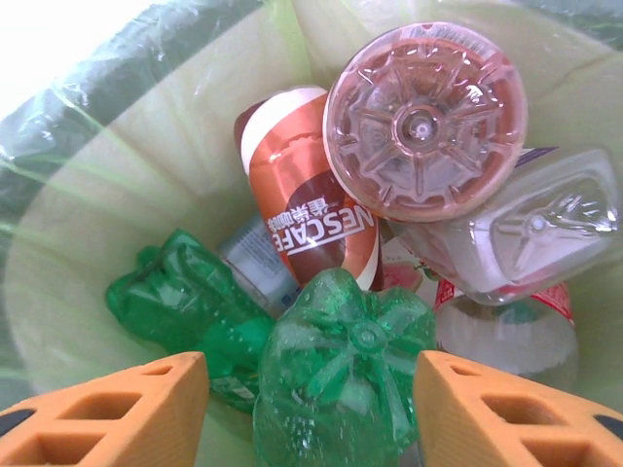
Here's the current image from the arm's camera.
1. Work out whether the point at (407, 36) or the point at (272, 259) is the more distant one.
The point at (272, 259).
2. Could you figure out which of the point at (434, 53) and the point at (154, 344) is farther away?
The point at (154, 344).
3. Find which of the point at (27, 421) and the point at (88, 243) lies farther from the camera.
The point at (88, 243).
